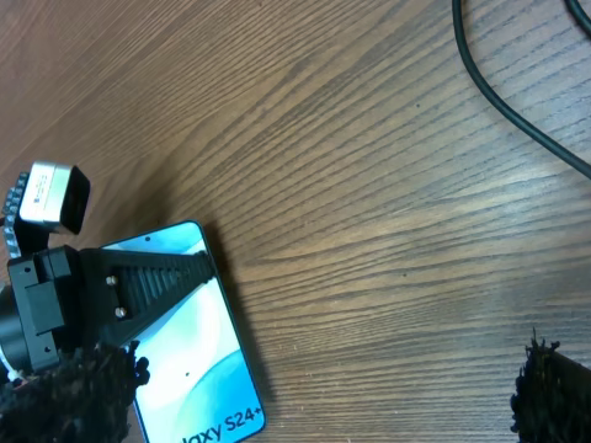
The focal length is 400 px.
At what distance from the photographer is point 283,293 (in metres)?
0.288

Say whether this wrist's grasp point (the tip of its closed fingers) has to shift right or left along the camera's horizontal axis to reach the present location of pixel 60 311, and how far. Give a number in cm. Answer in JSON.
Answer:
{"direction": "left", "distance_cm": 13.9}

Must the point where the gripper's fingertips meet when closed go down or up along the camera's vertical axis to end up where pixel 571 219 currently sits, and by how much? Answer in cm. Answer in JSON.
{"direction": "up", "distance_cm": 3.5}

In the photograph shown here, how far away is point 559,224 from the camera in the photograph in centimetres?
18.9

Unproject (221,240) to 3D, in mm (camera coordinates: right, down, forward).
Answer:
(-58, 15, 320)

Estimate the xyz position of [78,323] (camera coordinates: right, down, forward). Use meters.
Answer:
(-0.127, 0.060, 0.247)

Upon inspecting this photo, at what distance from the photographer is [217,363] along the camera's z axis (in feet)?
0.930

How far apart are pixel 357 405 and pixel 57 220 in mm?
222

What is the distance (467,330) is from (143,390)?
0.716 ft

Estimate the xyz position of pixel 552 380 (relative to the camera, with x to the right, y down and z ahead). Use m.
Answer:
(0.054, 0.033, 0.079)

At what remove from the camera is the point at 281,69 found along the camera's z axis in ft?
0.923

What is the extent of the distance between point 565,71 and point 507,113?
33mm

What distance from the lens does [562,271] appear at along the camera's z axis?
0.621 feet

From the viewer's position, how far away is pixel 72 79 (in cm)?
43.2

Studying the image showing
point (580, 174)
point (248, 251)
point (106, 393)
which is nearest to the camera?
point (106, 393)

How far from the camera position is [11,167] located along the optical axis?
0.511 meters

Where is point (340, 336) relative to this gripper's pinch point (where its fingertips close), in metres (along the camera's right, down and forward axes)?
(0.022, 0.042, 0.168)

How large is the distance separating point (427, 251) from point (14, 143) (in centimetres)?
51.1

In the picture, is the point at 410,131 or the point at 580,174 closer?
the point at 580,174

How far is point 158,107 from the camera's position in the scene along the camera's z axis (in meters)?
0.356

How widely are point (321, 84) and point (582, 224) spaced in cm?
17.4

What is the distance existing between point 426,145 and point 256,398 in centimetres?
20.2

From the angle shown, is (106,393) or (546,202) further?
(546,202)

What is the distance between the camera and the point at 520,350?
0.202m

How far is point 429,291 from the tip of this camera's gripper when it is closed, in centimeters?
15.1

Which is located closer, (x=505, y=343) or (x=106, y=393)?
(x=106, y=393)

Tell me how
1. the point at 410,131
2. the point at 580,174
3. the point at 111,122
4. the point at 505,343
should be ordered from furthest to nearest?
1. the point at 111,122
2. the point at 410,131
3. the point at 505,343
4. the point at 580,174
